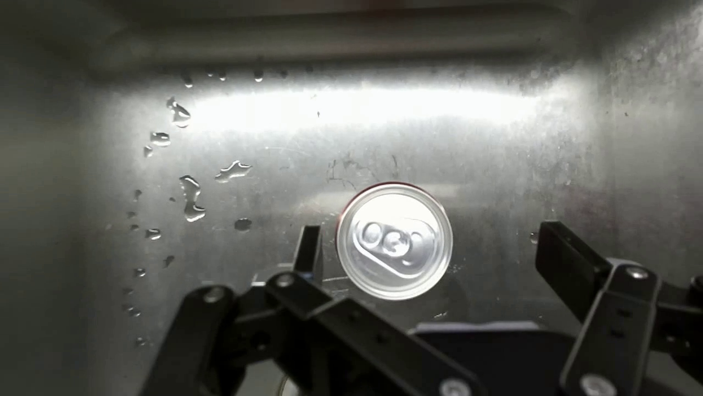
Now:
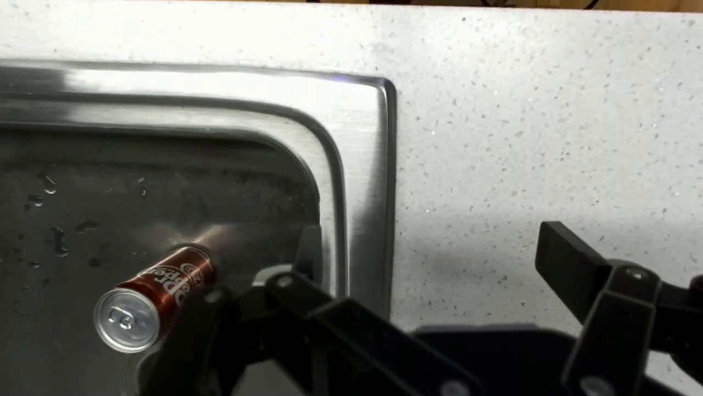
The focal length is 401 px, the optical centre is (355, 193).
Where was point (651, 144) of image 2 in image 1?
out of view
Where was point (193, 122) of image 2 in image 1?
out of view
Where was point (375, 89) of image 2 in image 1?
out of view
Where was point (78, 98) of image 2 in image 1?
out of view
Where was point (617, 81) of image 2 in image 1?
out of view
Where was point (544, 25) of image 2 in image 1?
out of view
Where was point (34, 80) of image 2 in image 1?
out of view
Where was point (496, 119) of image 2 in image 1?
out of view
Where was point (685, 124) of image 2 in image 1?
out of view
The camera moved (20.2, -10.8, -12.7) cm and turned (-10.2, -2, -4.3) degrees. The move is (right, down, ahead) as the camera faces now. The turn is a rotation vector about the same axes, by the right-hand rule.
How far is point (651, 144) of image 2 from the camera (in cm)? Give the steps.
Match in image 1: out of view, so can't triangulate
Depth ≈ 24.3 cm
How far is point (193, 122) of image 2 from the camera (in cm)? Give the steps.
Match in image 1: out of view, so can't triangulate
Depth ≈ 26.5 cm
